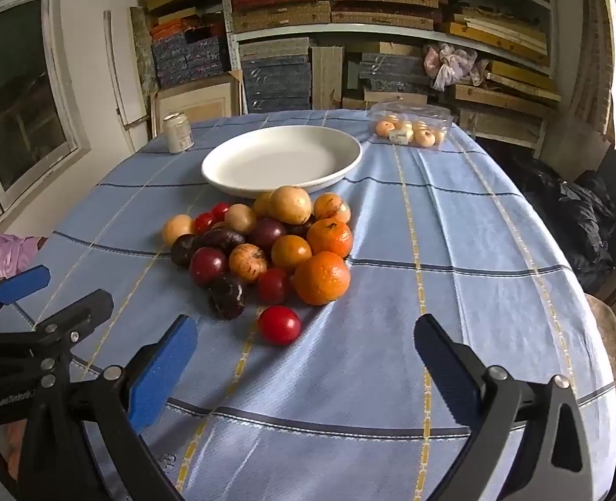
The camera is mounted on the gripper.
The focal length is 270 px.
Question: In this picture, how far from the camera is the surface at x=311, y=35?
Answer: Around 109.2 centimetres.

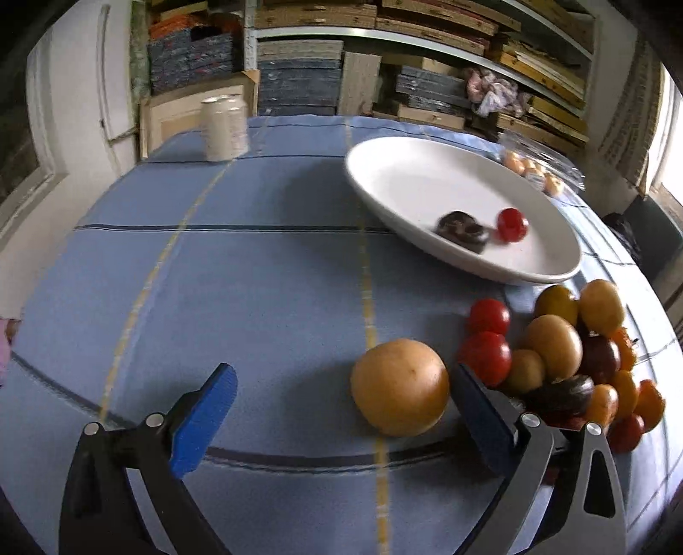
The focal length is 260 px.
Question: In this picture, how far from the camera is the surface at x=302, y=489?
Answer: Around 9.1 centimetres.

